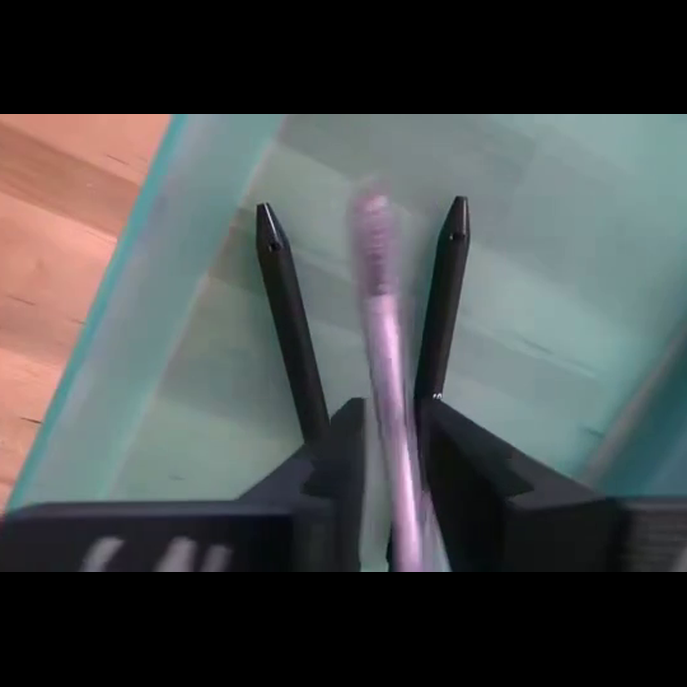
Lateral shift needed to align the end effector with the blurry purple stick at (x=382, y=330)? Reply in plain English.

It comes to 0.3 cm to the left.

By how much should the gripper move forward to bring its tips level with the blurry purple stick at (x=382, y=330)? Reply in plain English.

3.6 cm along the approach axis.

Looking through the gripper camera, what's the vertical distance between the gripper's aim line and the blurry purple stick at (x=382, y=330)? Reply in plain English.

Moving 1.1 cm up aligns it.

